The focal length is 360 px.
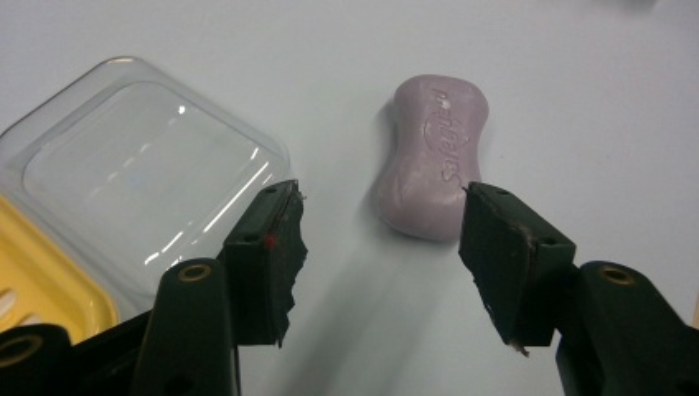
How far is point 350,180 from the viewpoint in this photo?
0.192 m

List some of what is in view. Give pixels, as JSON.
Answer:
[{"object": "clear lid", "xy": [137, 165]}]

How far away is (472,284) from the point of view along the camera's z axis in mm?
168

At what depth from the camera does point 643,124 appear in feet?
0.700

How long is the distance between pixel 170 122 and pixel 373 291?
0.490 feet

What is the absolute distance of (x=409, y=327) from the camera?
0.521 ft

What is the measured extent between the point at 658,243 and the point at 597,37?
0.153 meters

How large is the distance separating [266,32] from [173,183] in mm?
124

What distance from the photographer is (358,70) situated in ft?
0.750

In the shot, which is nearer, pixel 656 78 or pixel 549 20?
pixel 656 78

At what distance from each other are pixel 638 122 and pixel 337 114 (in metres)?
0.182

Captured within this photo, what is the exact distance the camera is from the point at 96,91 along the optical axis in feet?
0.707

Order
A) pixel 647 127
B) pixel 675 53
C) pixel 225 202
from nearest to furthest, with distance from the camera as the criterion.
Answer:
pixel 225 202 → pixel 647 127 → pixel 675 53

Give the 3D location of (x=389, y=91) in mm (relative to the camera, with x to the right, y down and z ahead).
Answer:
(26, -65, 221)

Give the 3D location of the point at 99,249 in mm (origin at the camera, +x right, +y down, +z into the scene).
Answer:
(-120, 25, 171)

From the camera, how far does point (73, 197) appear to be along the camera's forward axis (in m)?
0.183

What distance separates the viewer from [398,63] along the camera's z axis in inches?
9.13

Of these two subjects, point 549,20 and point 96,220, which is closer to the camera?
point 96,220
